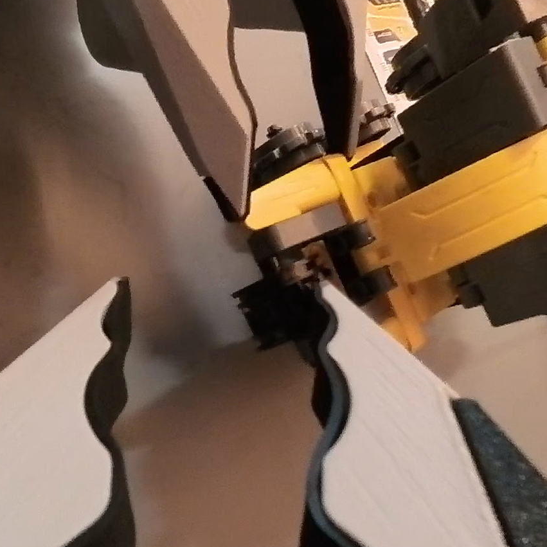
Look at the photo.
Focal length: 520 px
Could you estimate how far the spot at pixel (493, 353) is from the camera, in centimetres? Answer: 32.1 centimetres
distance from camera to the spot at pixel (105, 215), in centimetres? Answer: 20.1 centimetres
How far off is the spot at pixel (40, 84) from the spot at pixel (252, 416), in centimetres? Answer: 15.5 centimetres
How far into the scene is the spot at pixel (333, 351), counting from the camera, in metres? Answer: 0.105 metres
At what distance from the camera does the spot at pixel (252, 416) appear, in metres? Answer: 0.214 metres
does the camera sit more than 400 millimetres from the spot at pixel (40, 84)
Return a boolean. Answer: false
